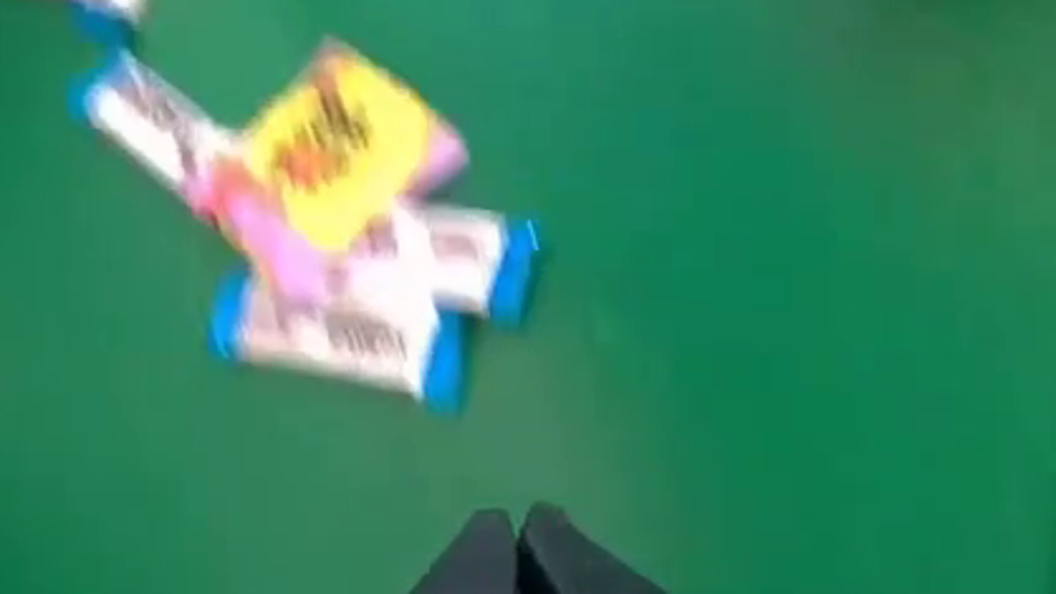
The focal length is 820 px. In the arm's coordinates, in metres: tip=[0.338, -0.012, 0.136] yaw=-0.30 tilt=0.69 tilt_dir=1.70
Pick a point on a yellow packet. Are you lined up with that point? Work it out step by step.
Yellow packet: at (337, 140)
Where the gripper would land if lowered vertically: (636, 582)
Offset right in the image ≈ -0.097 m
Offset up in the image ≈ 0.156 m
Image right, in the arm's axes = (cos(yaw), sin(yaw)) = (cos(-0.30), sin(-0.30)) = (0.955, -0.296)
Image up, in the arm's axes = (-sin(yaw), cos(yaw)) = (0.296, 0.955)
Move = offset right · image right + offset up · image up = -0.097 · (0.955, -0.296) + 0.156 · (0.296, 0.955) = (-0.046, 0.178) m
Goal = tip + move = (0.338, -0.012) + (-0.046, 0.178) = (0.292, 0.166) m
Length of the move = √((-0.046)² + 0.178²) = 0.184 m
Lined up (within 0.02 m)? 0.184 ≥ 0.02, so no
